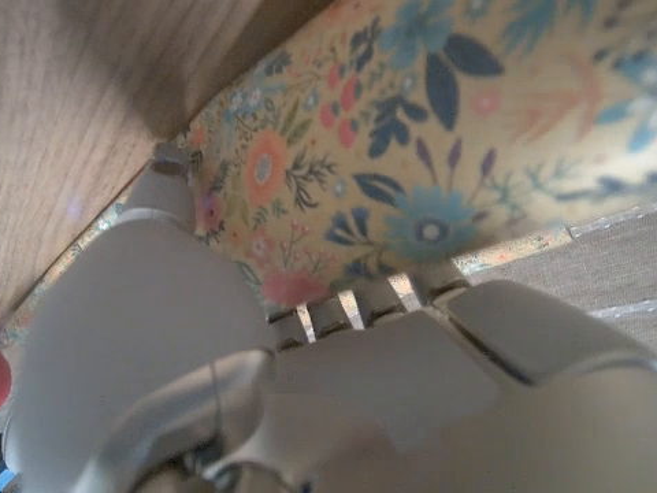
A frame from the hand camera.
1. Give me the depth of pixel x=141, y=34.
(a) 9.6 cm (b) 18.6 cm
(a) 9.6 cm
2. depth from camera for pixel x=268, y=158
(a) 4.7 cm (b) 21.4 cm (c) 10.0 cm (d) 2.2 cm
(c) 10.0 cm
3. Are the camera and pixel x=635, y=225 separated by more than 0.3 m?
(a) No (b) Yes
(b) Yes
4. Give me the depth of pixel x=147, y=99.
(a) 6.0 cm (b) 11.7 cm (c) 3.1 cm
(b) 11.7 cm
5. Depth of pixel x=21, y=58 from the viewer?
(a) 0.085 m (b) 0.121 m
(a) 0.085 m
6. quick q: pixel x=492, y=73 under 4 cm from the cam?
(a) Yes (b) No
(b) No
